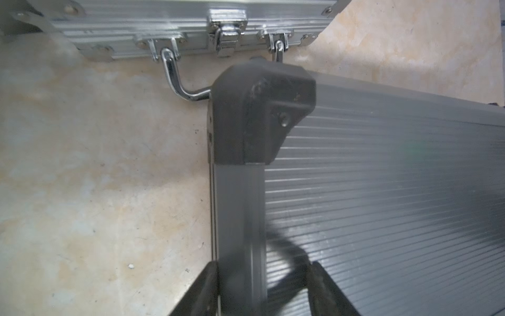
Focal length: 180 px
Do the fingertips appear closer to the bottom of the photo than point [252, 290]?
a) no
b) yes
a)
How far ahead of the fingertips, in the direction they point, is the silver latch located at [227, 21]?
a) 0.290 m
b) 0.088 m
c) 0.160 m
b)
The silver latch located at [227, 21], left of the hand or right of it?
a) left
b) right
a)
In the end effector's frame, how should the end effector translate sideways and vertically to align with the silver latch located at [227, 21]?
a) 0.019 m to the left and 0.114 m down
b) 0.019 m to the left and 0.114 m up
b)
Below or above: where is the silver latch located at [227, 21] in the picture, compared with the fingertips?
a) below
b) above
b)
